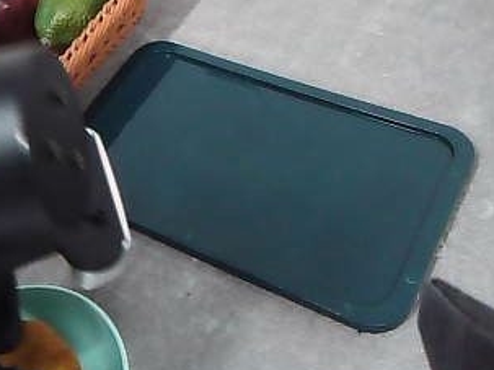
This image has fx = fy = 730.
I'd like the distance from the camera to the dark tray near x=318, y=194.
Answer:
About 488 mm.
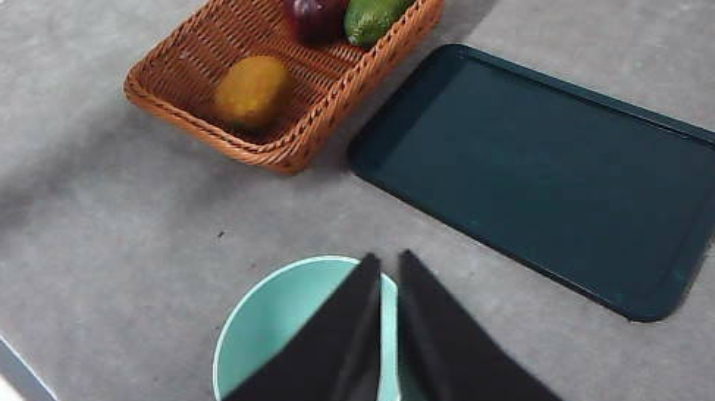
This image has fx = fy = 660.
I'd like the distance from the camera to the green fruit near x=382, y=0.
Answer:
About 579 mm.
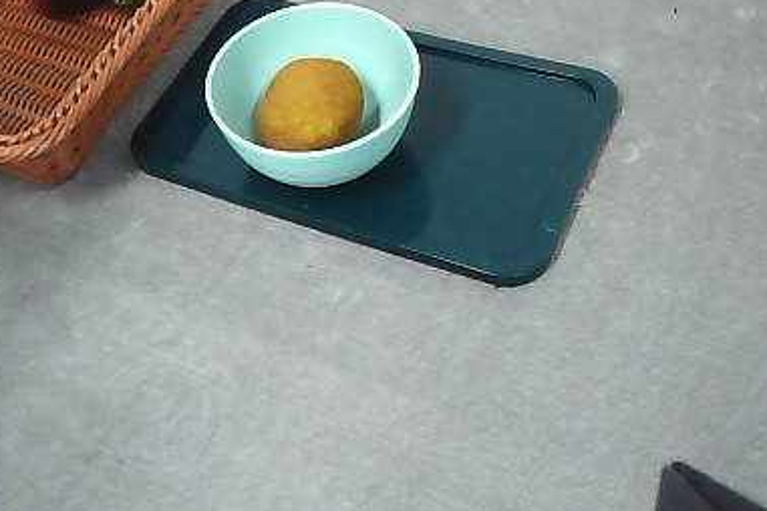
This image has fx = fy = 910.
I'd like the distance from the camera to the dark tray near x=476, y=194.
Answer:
About 514 mm.
